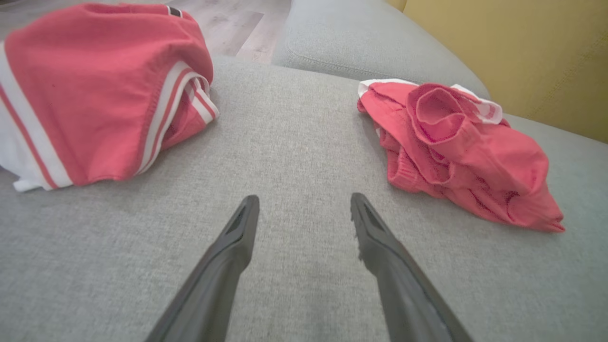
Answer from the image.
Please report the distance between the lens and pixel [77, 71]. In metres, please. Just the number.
0.124
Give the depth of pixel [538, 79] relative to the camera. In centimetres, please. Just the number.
50.4
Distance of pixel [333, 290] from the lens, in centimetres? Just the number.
13.3
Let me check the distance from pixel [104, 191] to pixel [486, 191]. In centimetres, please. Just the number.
27.6
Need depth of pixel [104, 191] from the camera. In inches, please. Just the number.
5.9
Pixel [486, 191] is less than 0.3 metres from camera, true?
Yes
